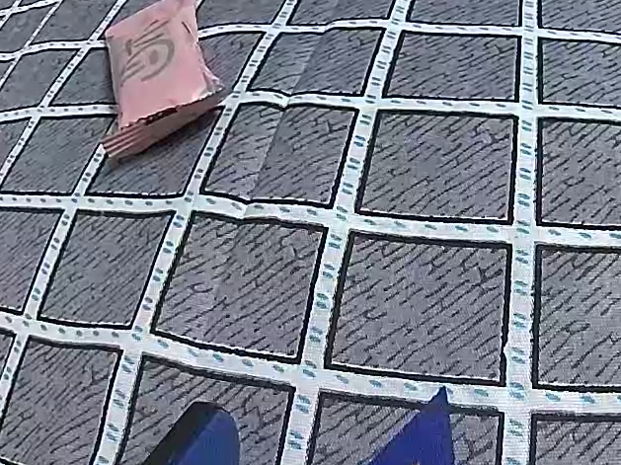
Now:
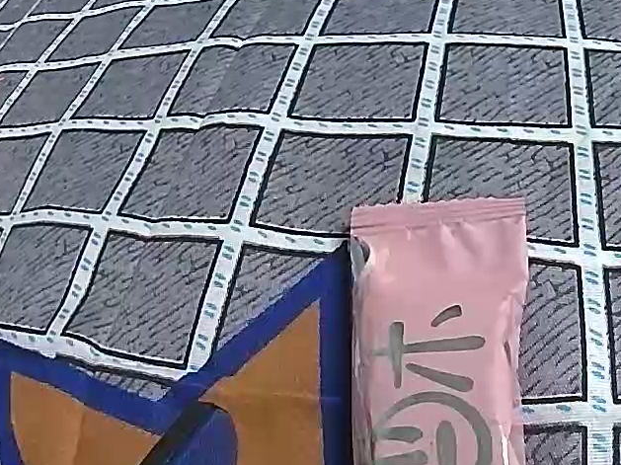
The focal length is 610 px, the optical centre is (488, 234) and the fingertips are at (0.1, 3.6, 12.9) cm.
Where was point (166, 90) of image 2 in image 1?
[197, 159]
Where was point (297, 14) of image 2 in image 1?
[352, 65]
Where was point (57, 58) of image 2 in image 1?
[63, 102]
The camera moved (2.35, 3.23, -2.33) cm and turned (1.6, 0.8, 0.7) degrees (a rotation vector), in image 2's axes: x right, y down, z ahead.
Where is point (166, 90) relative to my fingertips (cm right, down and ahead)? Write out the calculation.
Same point in image 1: (197, 159)
Lens distortion: too large to triangulate
Depth: about 17.5 cm
Right of the camera: about -10.5 cm
Down from the camera: about -4.7 cm
From the fingertips = (right, down, depth) - fingertips = (-10.5, -4.7, 17.5) - (0.1, 3.6, 12.9) = (-10.6, -8.3, 4.6) cm
Would the fingertips close on that exact spot? no
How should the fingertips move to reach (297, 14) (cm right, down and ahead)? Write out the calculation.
Same point in image 1: (352, 65)
Lens distortion: too large to triangulate
Depth: about 19.7 cm
Right of the camera: about -6.7 cm
Down from the camera: about -7.7 cm
From the fingertips = (right, down, depth) - fingertips = (-6.7, -7.7, 19.7) - (0.1, 3.6, 12.9) = (-6.8, -11.3, 6.8) cm
Would the fingertips close on that exact spot? no
